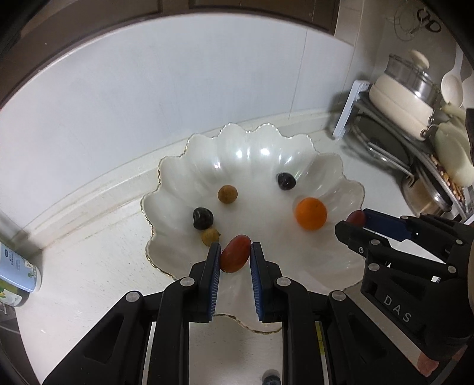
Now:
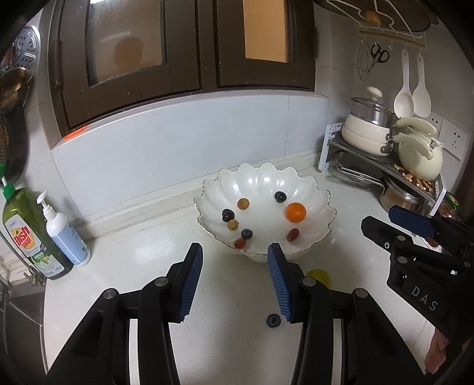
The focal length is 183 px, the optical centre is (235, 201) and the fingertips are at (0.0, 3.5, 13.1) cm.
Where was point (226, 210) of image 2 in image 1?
[199, 209]
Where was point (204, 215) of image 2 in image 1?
[159, 225]
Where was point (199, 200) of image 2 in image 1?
[149, 202]
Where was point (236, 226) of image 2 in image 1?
[216, 238]
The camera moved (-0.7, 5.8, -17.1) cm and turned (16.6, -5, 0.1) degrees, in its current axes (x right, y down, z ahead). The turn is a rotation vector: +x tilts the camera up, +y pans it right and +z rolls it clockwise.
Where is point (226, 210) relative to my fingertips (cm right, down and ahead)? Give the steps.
In image 1: (199, 209)
Lens distortion: small
Corrected for the turn = (199, 209) rotated by (-16.6, 5, -0.1) degrees = (214, 264)
Parallax in y = 264 - 210 = 54 px
Pixels from centre = 264 - 201 = 63 px
Depth = (focal length · move down - pixels from centre · move ahead) / parallax = (183 · 5.8 - 63 · (-17.1)) / 54 = (1061.4 - (-1077.3)) / 54 = 2138.7 / 54 = 39.6 cm
Right of the camera = (x - centre x) · depth / focal length = (226 - 235) · 39.6 / 183 = -1.9 cm
Down from the camera = (y - centre y) · depth / focal length = (210 - 201) · 39.6 / 183 = 1.9 cm
From the fingertips = (right, down, depth) - fingertips = (-1.9, 1.9, 39.6) - (0.0, 3.5, 13.1) = (-1.9, -1.6, 26.5) cm
Would closing now pinch that exact spot? no
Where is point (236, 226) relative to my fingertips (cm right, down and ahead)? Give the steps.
In image 1: (216, 238)
Lens distortion: small
Corrected for the turn = (216, 238) rotated by (-16.6, 5, -0.1) degrees = (231, 298)
Parallax in y = 298 - 226 = 72 px
Pixels from centre = 298 - 201 = 97 px
Depth = (focal length · move down - pixels from centre · move ahead) / parallax = (183 · 5.8 - 97 · (-17.1)) / 72 = (1061.4 - (-1658.7)) / 72 = 2720.1 / 72 = 37.8 cm
Right of the camera = (x - centre x) · depth / focal length = (236 - 235) · 37.8 / 183 = 0.2 cm
Down from the camera = (y - centre y) · depth / focal length = (226 - 201) · 37.8 / 183 = 5.2 cm
From the fingertips = (right, down, depth) - fingertips = (0.2, 5.2, 37.8) - (0.0, 3.5, 13.1) = (0.2, 1.7, 24.7) cm
Would closing now pinch that exact spot? no
